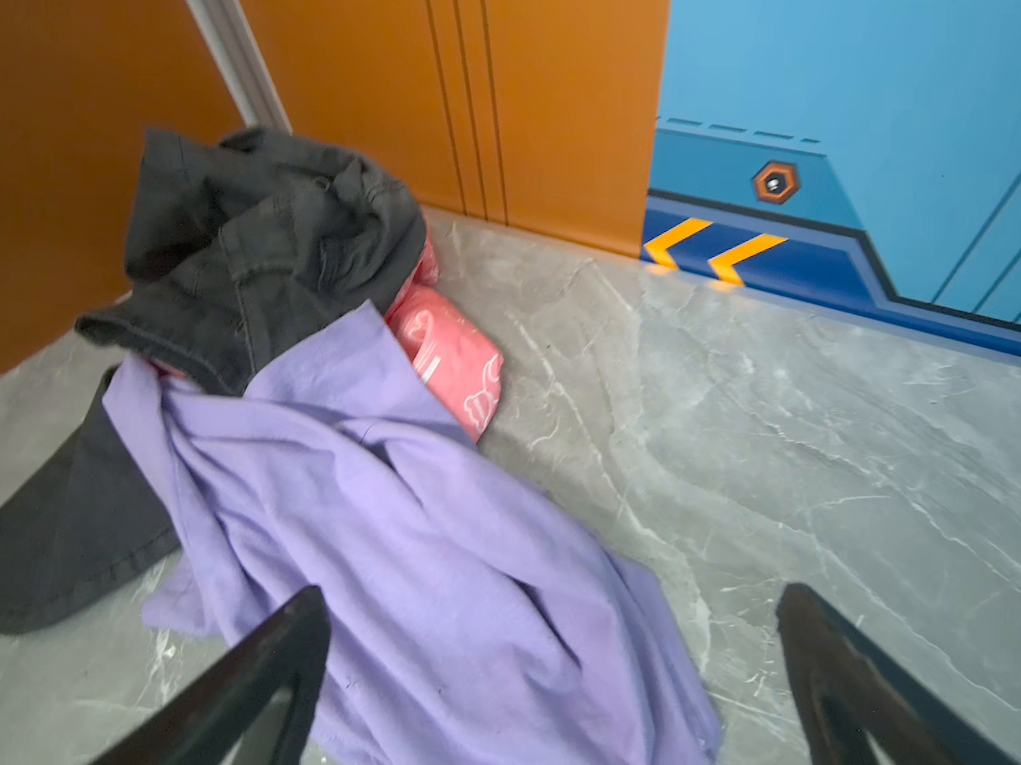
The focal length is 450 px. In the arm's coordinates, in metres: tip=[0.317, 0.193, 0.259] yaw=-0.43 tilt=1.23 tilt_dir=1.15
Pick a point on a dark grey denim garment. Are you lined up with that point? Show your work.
Dark grey denim garment: at (274, 231)
Spot straight below the gripper: (567, 734)
Offset right in the picture ≈ -0.230 m
Offset up in the picture ≈ 0.299 m
Picture right, in the arm's axes = (cos(yaw), sin(yaw)) = (cos(-0.43), sin(-0.43)) = (0.909, -0.417)
Picture up, in the arm's axes = (-sin(yaw), cos(yaw)) = (0.417, 0.909)
Move = offset right * picture right + offset up * picture up = -0.230 * (0.909, -0.417) + 0.299 * (0.417, 0.909) = (-0.084, 0.368) m
Goal = tip + move = (0.317, 0.193) + (-0.084, 0.368) = (0.233, 0.561) m
Length of the move = sqrt((-0.084)^2 + 0.368^2) = 0.377 m
Lined up (within 0.02 m)? 0.377 >= 0.02, so no
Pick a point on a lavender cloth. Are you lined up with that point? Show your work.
Lavender cloth: at (508, 649)
Spot straight below the gripper: (567, 734)
Offset right in the picture ≈ -0.035 m
Offset up in the picture ≈ 0.040 m
Picture right, in the arm's axes = (cos(yaw), sin(yaw)) = (cos(-0.43), sin(-0.43)) = (0.909, -0.417)
Picture up, in the arm's axes = (-sin(yaw), cos(yaw)) = (0.417, 0.909)
Move = offset right * picture right + offset up * picture up = -0.035 * (0.909, -0.417) + 0.040 * (0.417, 0.909) = (-0.015, 0.051) m
Goal = tip + move = (0.317, 0.193) + (-0.015, 0.051) = (0.302, 0.244) m
Length of the move = sqrt((-0.015)^2 + 0.051^2) = 0.053 m
Lined up (within 0.02 m)? 0.053 >= 0.02, so no
